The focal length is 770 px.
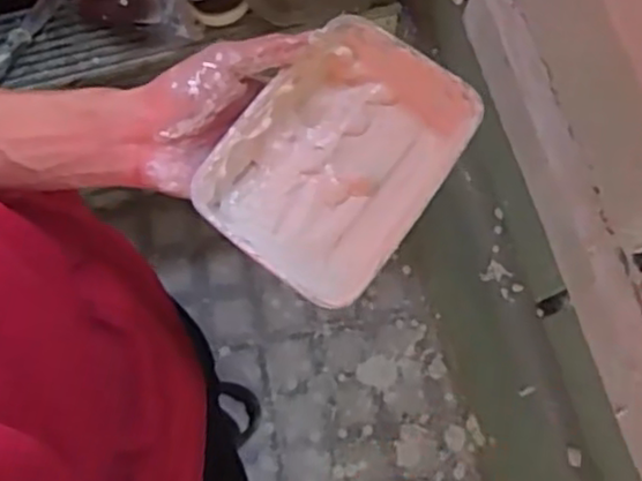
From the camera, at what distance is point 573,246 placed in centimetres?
74.6

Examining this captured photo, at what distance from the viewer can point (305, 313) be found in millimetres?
1503

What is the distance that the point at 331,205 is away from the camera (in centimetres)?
48.0

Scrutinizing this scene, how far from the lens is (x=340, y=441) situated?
1.458 m

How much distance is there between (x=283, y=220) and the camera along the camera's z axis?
473 mm

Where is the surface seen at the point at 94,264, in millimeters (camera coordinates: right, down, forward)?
(-144, 13, 488)

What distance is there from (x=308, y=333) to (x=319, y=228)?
1035mm

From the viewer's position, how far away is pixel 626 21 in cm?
52.4

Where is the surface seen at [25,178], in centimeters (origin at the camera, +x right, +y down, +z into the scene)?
(-16.8, -3.7, 43.2)

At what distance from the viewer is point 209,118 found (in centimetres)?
44.1

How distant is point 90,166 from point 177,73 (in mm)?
73

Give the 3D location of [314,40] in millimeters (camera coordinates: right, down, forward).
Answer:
(-4, -123, 456)

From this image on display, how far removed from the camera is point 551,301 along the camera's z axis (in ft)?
3.144

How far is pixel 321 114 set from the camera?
493 millimetres
